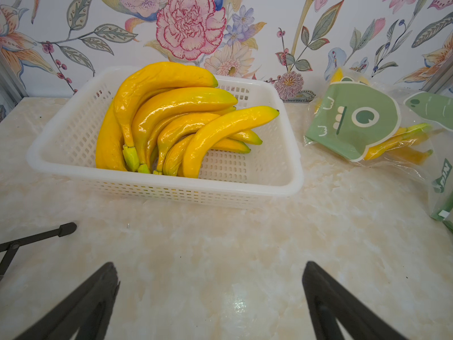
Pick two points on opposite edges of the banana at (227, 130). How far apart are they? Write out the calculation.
Actual size ≈ 15.1 cm
Edge pixels: (182, 165), (260, 106)
Size in pixels = √((260 - 182)² + (165 - 106)²) = 98 px
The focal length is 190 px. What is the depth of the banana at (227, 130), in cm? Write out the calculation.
Distance = focal length × actual size / size in pixels = 190 × 15.1 / 98 = 29.3 cm
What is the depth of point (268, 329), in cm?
22.6
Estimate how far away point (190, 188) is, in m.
0.221
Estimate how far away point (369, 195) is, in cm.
36.3
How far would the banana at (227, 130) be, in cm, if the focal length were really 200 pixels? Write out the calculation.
Distance = focal length × actual size / size in pixels = 200 × 15.1 / 98 = 30.8 cm
